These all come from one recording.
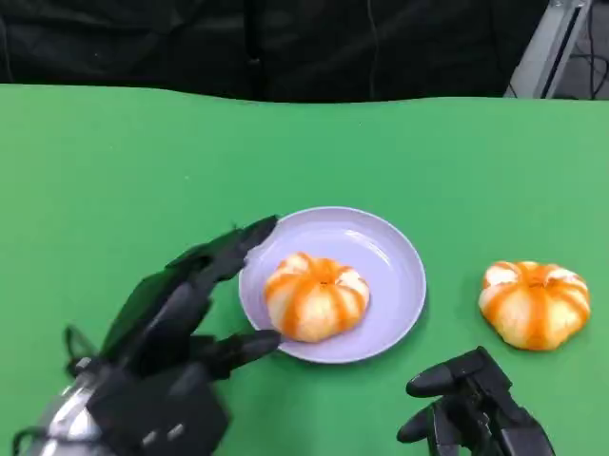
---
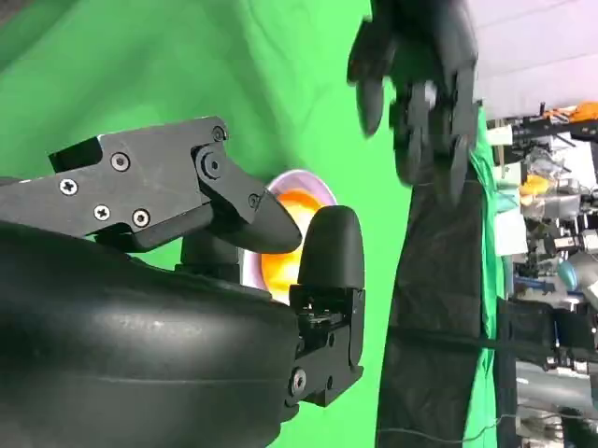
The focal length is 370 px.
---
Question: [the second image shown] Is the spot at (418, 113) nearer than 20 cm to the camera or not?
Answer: No.

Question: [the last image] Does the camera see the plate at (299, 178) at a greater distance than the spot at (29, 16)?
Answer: Yes.

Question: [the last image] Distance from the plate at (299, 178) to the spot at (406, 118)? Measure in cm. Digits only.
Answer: 11.3

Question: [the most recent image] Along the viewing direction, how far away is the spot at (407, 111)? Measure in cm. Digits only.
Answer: 25.1

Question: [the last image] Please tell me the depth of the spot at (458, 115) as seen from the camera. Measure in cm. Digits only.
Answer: 23.6

